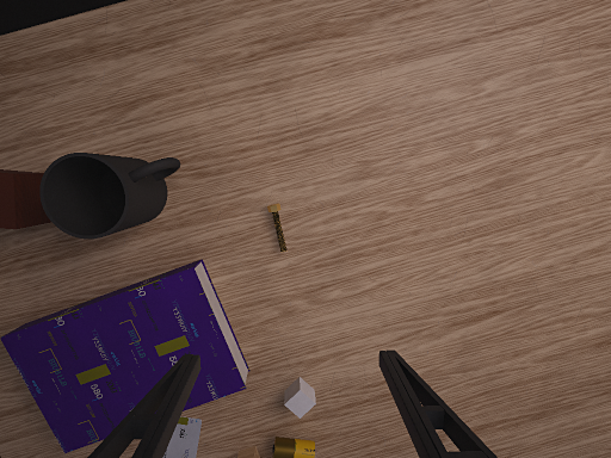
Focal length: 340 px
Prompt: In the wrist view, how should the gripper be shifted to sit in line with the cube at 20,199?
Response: 262 mm left, 28 mm up

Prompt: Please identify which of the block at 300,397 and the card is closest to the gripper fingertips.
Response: the block

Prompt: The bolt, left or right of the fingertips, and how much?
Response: 13 mm left

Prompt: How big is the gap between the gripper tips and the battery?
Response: 376 mm

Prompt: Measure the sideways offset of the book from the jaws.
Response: 181 mm left

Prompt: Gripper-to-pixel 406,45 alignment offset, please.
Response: 127 mm right, 186 mm up

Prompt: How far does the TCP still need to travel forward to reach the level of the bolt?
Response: 272 mm

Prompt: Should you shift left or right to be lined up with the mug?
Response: left

